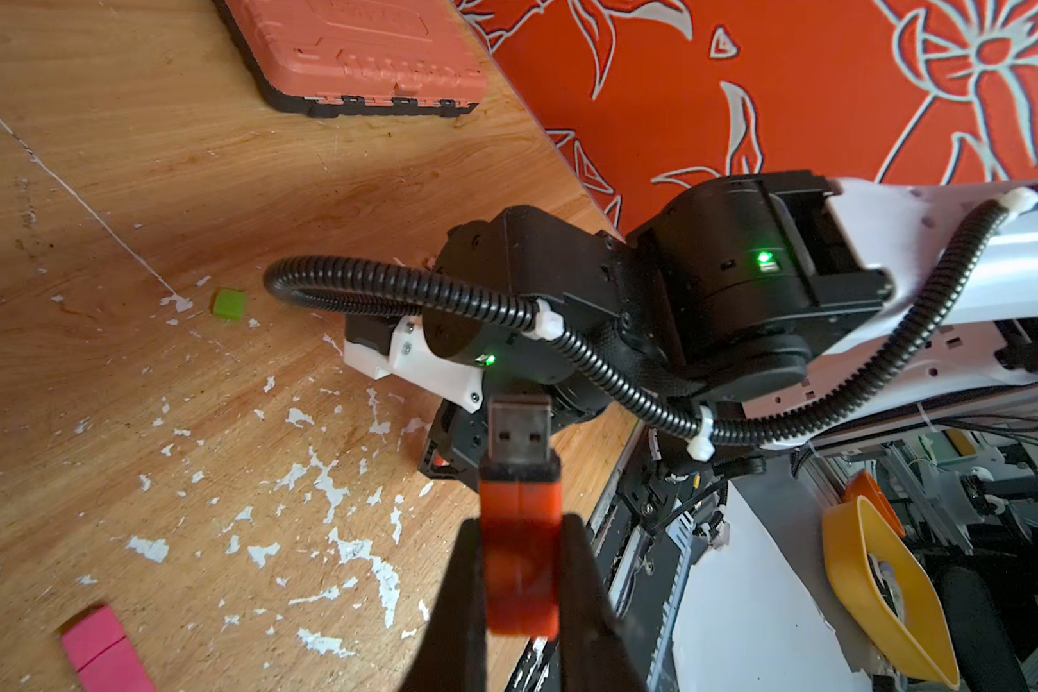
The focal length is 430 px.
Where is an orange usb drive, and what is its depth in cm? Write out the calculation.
Location: (519, 489)
Opposite edges: (480, 517), (561, 517)
Size in the image = 561 - 480 = 81 px
Physical size: about 1.6 cm
Depth = focal length * physical size / size in the image = 430 * 1.6 / 81 = 8.5 cm
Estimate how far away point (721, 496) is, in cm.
56.3
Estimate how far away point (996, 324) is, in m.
0.195
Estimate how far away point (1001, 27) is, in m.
0.475
